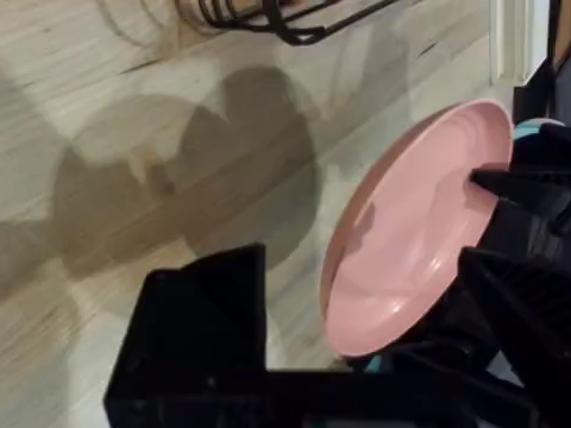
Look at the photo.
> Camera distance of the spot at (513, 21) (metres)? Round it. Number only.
0.69
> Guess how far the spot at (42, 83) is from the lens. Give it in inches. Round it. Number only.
9
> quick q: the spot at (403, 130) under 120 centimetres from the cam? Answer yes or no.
Yes
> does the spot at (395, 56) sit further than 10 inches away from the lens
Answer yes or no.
Yes
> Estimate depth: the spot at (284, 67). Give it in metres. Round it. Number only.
0.38
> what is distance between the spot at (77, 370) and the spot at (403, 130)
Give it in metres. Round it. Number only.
0.45
